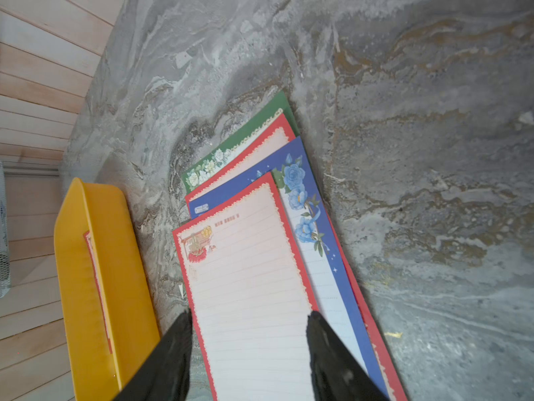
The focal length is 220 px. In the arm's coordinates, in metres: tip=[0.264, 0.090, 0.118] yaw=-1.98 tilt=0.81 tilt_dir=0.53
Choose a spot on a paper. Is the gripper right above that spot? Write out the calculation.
Paper: pixel (253, 302)
Going straight down, the gripper lands at: (338, 265)
Error right in the image ≈ -0.085 m
Error up in the image ≈ -0.053 m
Image right, in the arm's axes = (cos(yaw), sin(yaw)) = (cos(-1.98), sin(-1.98)) = (-0.398, -0.917)
Image up, in the arm's axes = (-sin(yaw), cos(yaw)) = (0.917, -0.398)
Move = error right × image right + error up × image up = -0.085 × (-0.398, -0.917) + (-0.053) × (0.917, -0.398) = (-0.015, 0.099) m
Target = tip + move = (0.264, 0.090) + (-0.015, 0.099) = (0.249, 0.189) m
Length of the move = √((-0.015)² + 0.099²) = 0.100 m
Lined up (within 0.02 m)? 0.100 ≥ 0.02, so no
